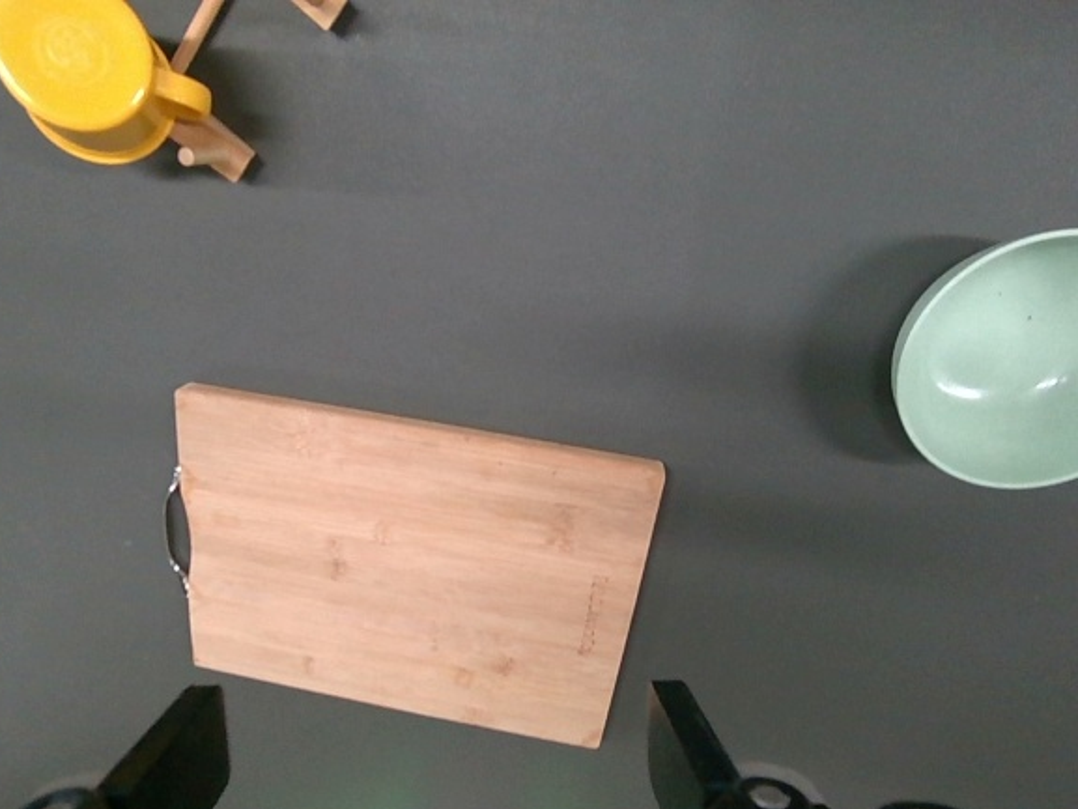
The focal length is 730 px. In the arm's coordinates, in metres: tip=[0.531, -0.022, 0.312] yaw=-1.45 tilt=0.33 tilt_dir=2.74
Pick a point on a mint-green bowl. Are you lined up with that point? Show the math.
Mint-green bowl: pixel (985, 369)
Spot straight below the gripper: (550, 373)
Gap right in the image ≈ 0.247 m
Gap up in the image ≈ 0.010 m
Image right, in the arm's axes = (cos(yaw), sin(yaw)) = (cos(-1.45), sin(-1.45)) = (0.121, -0.993)
Image up, in the arm's axes = (-sin(yaw), cos(yaw)) = (0.993, 0.121)
Move = gap right * image right + gap up * image up = 0.247 * (0.121, -0.993) + 0.010 * (0.993, 0.121) = (0.040, -0.244) m
New position = tip + move = (0.531, -0.022) + (0.040, -0.244) = (0.571, -0.266) m
Length of the move = sqrt(0.040^2 + (-0.244)^2) = 0.247 m
Lined up (within 0.02 m)? 0.247 >= 0.02, so no
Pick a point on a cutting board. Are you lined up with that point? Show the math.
Cutting board: pixel (425, 568)
Spot straight below the gripper: (550, 373)
Gap right in the image ≈ -0.085 m
Gap up in the image ≈ -0.139 m
Image right, in the arm's axes = (cos(yaw), sin(yaw)) = (cos(-1.45), sin(-1.45)) = (0.121, -0.993)
Image up, in the arm's axes = (-sin(yaw), cos(yaw)) = (0.993, 0.121)
Move = gap right * image right + gap up * image up = -0.085 * (0.121, -0.993) + (-0.139) * (0.993, 0.121) = (-0.148, 0.068) m
New position = tip + move = (0.531, -0.022) + (-0.148, 0.068) = (0.383, 0.046) m
Length of the move = sqrt((-0.148)^2 + 0.068^2) = 0.163 m
Lined up (within 0.02 m)? 0.163 >= 0.02, so no
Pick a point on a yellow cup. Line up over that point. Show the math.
Yellow cup: pixel (79, 64)
Spot straight below the gripper: (550, 373)
Gap right in the image ≈ -0.208 m
Gap up in the image ≈ 0.169 m
Image right, in the arm's axes = (cos(yaw), sin(yaw)) = (cos(-1.45), sin(-1.45)) = (0.121, -0.993)
Image up, in the arm's axes = (-sin(yaw), cos(yaw)) = (0.993, 0.121)
Move = gap right * image right + gap up * image up = -0.208 * (0.121, -0.993) + 0.169 * (0.993, 0.121) = (0.143, 0.227) m
New position = tip + move = (0.531, -0.022) + (0.143, 0.227) = (0.674, 0.205) m
Length of the move = sqrt(0.143^2 + 0.227^2) = 0.268 m
Lined up to begin with (within 0.02 m)? 0.268 >= 0.02, so no
